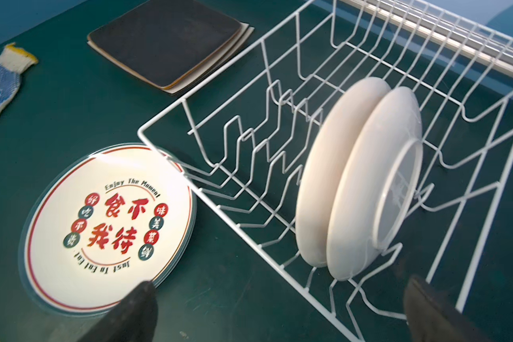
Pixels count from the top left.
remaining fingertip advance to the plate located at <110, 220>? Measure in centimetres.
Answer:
20.4 cm
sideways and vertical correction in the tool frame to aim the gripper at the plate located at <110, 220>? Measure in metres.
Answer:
0.211 m left, 0.155 m down
